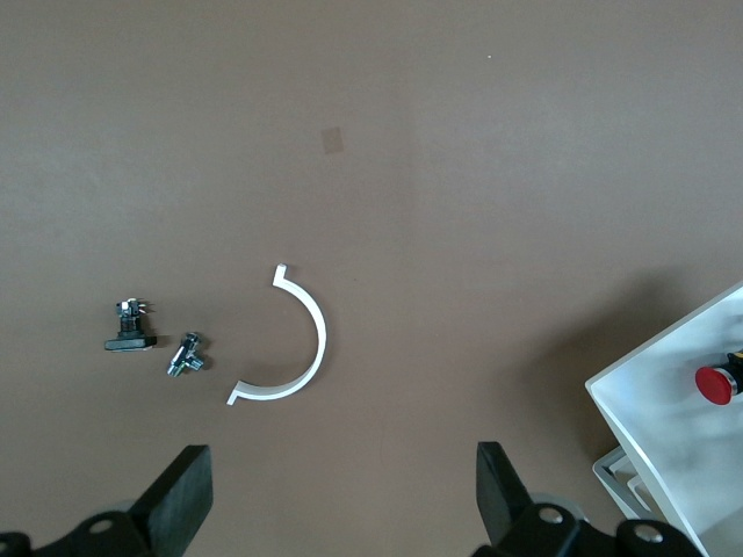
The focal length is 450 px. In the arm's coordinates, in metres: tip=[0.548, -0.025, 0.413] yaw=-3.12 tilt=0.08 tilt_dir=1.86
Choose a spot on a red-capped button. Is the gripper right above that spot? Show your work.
Red-capped button: pixel (713, 383)
Going straight down, the gripper lands at: (360, 279)
Gap right in the picture ≈ 0.347 m
Gap up in the picture ≈ -0.086 m
Picture right, in the arm's axes = (cos(yaw), sin(yaw)) = (cos(-3.12), sin(-3.12)) = (-1.000, -0.022)
Picture up, in the arm's axes = (-sin(yaw), cos(yaw)) = (0.022, -1.000)
Move = gap right × picture right + gap up × picture up = 0.347 × (-1.000, -0.022) + (-0.086) × (0.022, -1.000) = (-0.349, 0.078) m
Target = tip + move = (0.548, -0.025) + (-0.349, 0.078) = (0.199, 0.053) m
Length of the move = √((-0.349)² + 0.078²) = 0.358 m
Lined up (within 0.02 m)? 0.358 ≥ 0.02, so no
